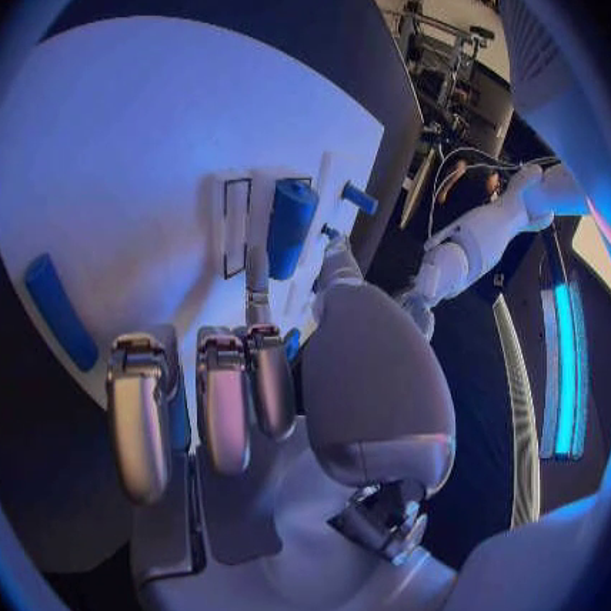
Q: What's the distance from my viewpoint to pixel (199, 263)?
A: The depth is 4.5 in.
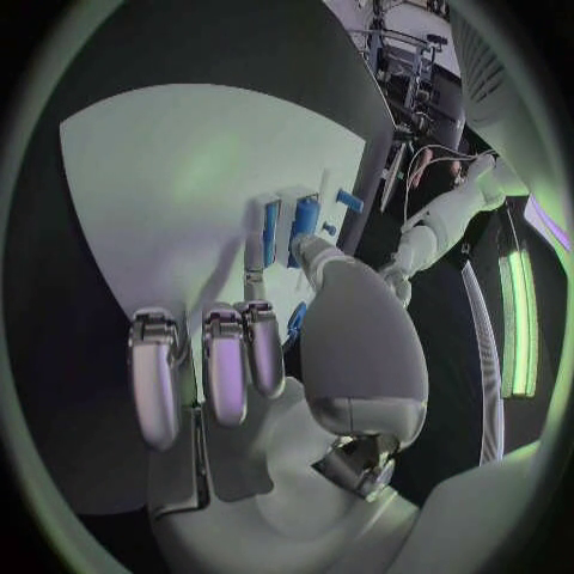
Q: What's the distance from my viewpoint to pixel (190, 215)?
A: The depth is 3.5 in.
